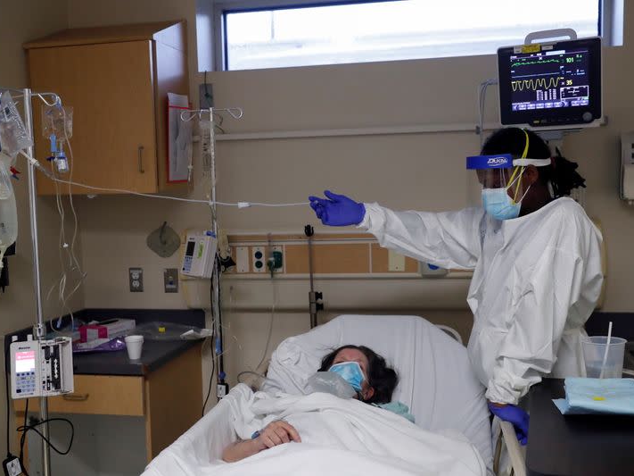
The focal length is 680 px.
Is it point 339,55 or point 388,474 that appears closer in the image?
point 388,474

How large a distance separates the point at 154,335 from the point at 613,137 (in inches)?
85.1

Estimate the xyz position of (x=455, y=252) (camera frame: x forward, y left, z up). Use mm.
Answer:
(2489, -506, -52)

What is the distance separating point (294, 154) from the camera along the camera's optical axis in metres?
3.09

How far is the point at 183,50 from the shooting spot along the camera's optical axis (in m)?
3.09

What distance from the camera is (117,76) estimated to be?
281 centimetres

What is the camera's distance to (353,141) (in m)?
3.05

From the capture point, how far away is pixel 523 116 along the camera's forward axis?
238cm

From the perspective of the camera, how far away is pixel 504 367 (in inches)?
76.4

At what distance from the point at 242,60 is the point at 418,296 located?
1444 mm

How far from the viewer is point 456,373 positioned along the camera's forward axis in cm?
249

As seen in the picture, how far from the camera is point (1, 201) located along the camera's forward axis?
2.08 metres

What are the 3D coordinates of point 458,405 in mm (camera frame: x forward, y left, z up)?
(2417, -504, -593)

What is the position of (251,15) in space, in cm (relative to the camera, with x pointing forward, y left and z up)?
(335, 33, 109)

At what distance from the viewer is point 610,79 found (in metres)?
2.85

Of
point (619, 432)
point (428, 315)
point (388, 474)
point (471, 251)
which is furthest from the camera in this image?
point (428, 315)

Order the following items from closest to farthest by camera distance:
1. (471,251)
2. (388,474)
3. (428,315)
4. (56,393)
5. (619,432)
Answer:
(619,432) < (388,474) < (56,393) < (471,251) < (428,315)

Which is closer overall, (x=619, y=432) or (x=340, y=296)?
(x=619, y=432)

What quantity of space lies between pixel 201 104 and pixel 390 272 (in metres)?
1.16

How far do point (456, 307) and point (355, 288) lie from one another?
1.49 ft

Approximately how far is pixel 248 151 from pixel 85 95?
74cm

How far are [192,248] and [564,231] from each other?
1.56m

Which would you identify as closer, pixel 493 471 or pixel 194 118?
pixel 493 471
